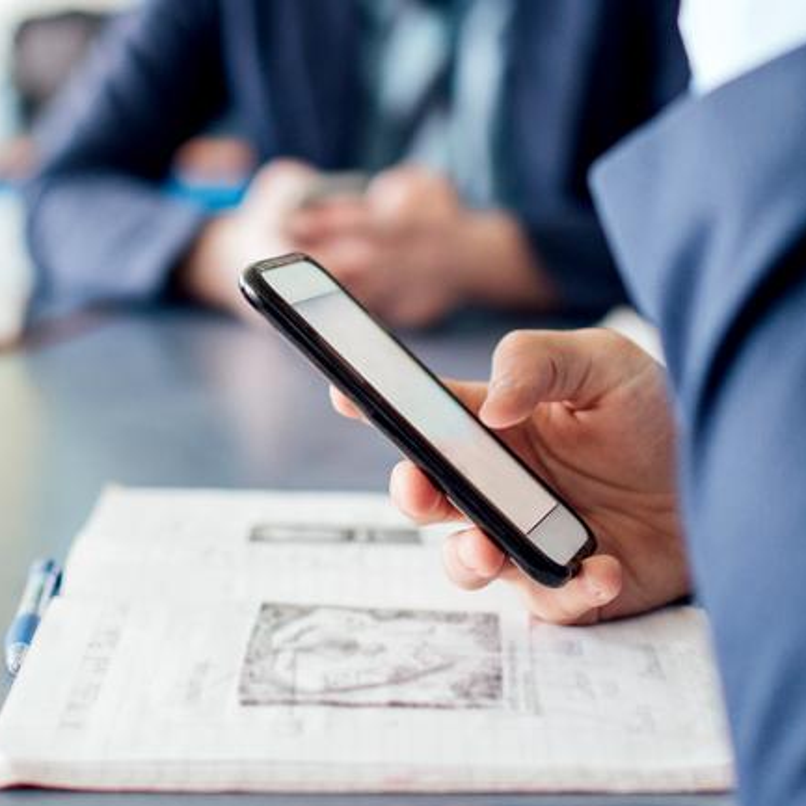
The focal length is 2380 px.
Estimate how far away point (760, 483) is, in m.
0.648
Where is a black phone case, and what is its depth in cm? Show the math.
Location: (404, 429)
Opposite edges: (248, 268), (568, 577)
Apparent size = √((568 − 248)² + (577 − 268)²) = 445 px
Actual size ≈ 14.8 cm
Distance from the camera = focal length × actual size ÷ apparent size = 2380 × 14.8 ÷ 445 = 79.2 cm
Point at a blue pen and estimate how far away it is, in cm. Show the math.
Location: (30, 611)
Opposite edges: (10, 674), (51, 561)
Apparent size = √((51 − 10)² + (674 − 561)²) = 120 px
Actual size ≈ 4.2 cm
Distance from the camera = focal length × actual size ÷ apparent size = 2380 × 4.2 ÷ 120 = 83.3 cm
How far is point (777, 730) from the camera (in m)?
0.644
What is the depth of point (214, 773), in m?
0.709
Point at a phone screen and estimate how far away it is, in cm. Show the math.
Location: (421, 401)
Opposite edges: (276, 267), (574, 550)
Apparent size = √((574 − 276)² + (550 − 267)²) = 411 px
Actual size ≈ 13.9 cm
Distance from the camera = focal length × actual size ÷ apparent size = 2380 × 13.9 ÷ 411 = 80.5 cm
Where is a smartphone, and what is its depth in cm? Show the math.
Location: (421, 417)
Opposite edges: (261, 261), (574, 566)
Apparent size = √((574 − 261)² + (566 − 261)²) = 437 px
Actual size ≈ 14.7 cm
Distance from the camera = focal length × actual size ÷ apparent size = 2380 × 14.7 ÷ 437 = 80.1 cm
